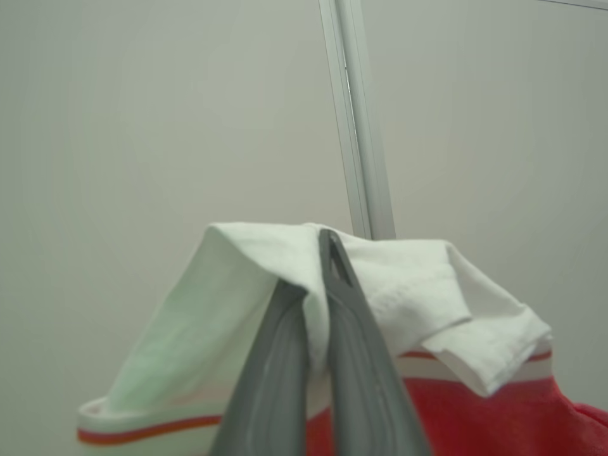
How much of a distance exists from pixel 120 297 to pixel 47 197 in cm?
16.1

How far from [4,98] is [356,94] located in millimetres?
498

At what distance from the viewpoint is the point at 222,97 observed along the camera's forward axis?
47.3 centimetres

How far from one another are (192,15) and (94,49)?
150 millimetres

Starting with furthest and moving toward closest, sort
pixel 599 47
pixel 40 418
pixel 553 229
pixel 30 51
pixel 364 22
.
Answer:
pixel 599 47, pixel 553 229, pixel 364 22, pixel 30 51, pixel 40 418

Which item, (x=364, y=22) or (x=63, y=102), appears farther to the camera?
(x=364, y=22)

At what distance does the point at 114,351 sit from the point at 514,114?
0.75 m

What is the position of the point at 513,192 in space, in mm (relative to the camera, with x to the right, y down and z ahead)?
(385, -64, 538)

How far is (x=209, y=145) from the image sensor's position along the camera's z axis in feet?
1.51

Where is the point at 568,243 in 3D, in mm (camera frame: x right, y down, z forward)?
(507, 31, 552)

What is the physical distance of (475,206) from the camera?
520 mm

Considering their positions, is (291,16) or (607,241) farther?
(607,241)

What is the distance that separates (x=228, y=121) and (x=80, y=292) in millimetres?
302

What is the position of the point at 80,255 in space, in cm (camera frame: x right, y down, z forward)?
(-28.3, 3.5, 40.6)

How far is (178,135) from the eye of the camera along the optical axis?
45.2 cm

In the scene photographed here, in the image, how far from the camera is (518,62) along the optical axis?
22.17 inches

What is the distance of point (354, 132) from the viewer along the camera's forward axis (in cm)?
51.3

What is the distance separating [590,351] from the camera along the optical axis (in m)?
0.54

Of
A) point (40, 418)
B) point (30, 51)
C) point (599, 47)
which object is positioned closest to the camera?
point (40, 418)

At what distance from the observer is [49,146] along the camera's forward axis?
1.361 ft

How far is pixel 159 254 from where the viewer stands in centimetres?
42.6

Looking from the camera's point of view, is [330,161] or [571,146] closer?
[330,161]

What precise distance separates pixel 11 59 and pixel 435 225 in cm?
66.3
